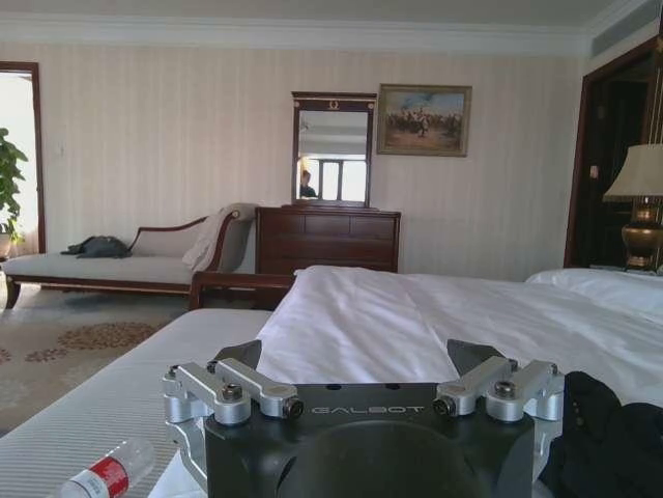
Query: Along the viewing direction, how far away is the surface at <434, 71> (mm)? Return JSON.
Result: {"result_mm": 3600}
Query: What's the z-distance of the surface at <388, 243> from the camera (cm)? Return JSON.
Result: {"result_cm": 330.1}
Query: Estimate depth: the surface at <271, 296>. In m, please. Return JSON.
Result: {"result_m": 3.319}
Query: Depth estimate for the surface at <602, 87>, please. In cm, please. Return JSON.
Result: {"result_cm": 339.6}
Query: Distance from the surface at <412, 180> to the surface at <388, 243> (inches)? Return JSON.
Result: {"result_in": 30.1}
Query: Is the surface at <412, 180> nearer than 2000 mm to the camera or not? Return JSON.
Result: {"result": false}
